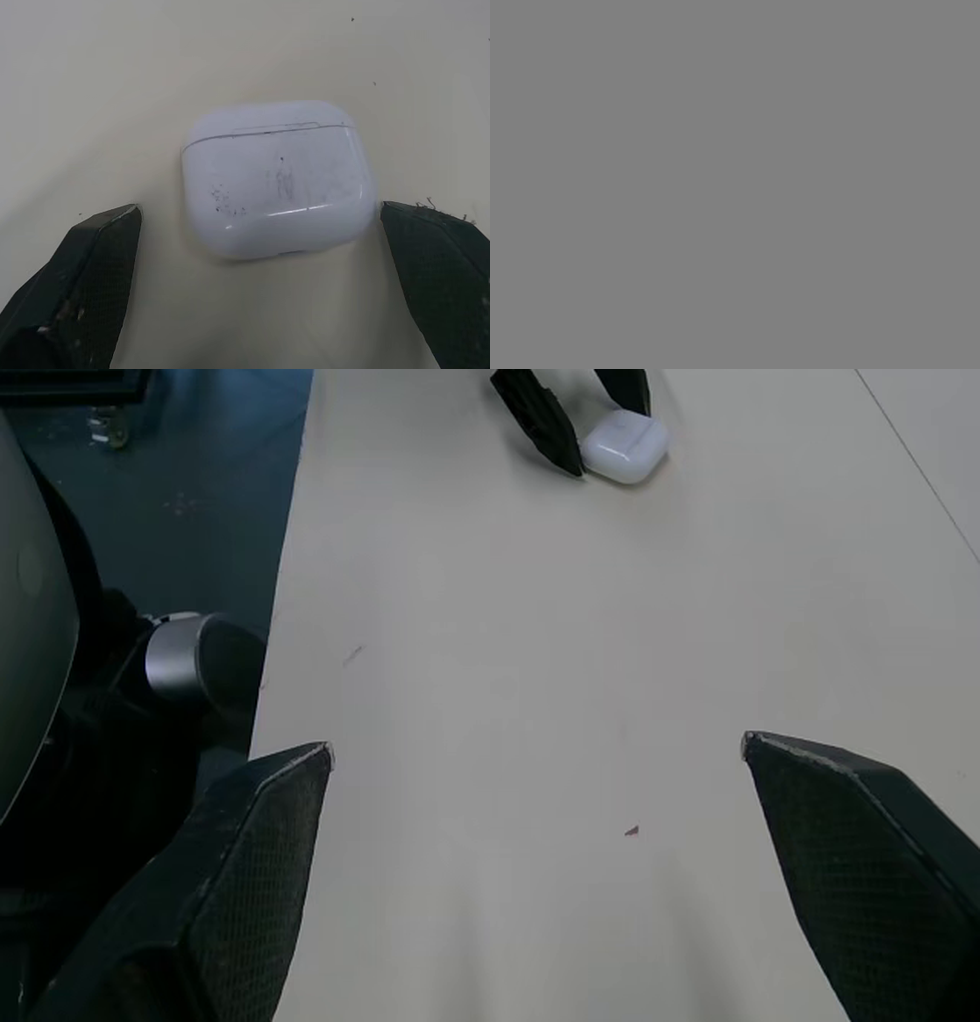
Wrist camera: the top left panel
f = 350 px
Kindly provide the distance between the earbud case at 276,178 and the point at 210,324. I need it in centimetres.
My estimate is 4.2 centimetres.
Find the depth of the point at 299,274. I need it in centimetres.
Somewhere near 9.8 centimetres.
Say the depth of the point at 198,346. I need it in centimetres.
Maybe 8.8 centimetres.
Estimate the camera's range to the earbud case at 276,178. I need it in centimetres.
It's about 8.7 centimetres away.
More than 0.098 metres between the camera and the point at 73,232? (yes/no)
no
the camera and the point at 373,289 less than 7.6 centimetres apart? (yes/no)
no
